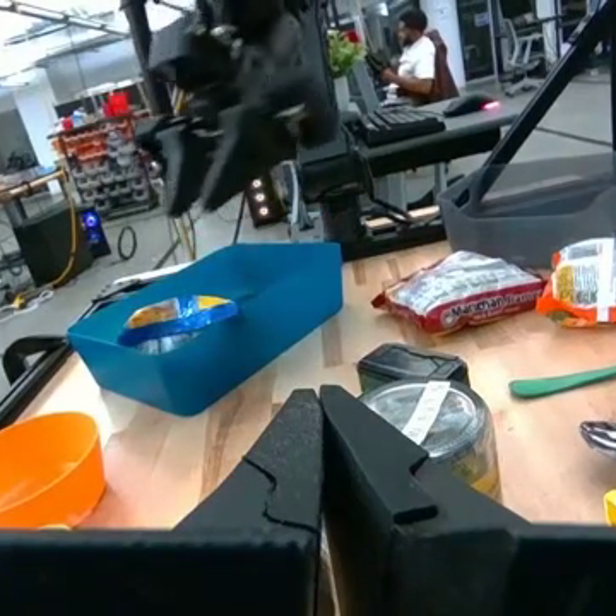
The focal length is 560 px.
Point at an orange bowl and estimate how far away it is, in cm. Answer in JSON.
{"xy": [36, 467], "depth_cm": 43.9}
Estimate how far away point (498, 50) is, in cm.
404.7
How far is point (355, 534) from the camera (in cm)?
7.4
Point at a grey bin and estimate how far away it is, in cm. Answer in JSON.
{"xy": [563, 185], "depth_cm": 64.9}
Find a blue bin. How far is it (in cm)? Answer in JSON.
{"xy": [230, 356], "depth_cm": 49.4}
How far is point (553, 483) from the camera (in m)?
0.306
